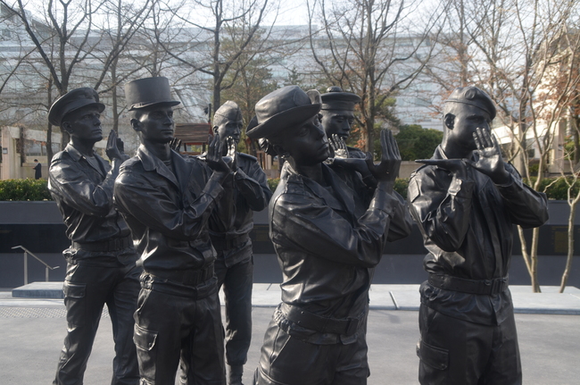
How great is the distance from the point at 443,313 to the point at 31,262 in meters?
10.1

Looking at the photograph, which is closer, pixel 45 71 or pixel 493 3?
pixel 493 3

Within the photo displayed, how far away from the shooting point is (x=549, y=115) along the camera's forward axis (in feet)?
32.1

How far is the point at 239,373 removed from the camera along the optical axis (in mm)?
4562

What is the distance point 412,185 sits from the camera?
3273 millimetres

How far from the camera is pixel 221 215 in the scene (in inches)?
175

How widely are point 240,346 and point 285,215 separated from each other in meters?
2.53

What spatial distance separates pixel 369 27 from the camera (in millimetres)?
14469

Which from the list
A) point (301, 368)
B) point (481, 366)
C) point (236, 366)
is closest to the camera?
point (301, 368)

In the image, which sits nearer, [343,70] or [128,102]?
[128,102]

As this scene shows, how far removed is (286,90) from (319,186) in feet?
1.64

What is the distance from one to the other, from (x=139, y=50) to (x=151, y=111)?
43.6 ft

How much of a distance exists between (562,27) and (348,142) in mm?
16051

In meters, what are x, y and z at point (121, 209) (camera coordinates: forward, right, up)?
(3.34, -1.11, -0.11)

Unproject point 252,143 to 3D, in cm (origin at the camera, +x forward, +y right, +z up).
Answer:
(2195, -161, 213)

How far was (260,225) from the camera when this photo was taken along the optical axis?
1040 cm

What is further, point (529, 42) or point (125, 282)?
point (529, 42)

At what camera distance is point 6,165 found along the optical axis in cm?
2614

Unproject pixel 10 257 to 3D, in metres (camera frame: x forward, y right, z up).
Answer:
(10.69, -5.91, -1.38)

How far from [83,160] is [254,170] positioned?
64.5 inches

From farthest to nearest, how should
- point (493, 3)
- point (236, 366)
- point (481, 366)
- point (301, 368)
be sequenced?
point (493, 3), point (236, 366), point (481, 366), point (301, 368)

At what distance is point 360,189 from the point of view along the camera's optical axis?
272 cm

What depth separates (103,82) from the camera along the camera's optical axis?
47.0ft
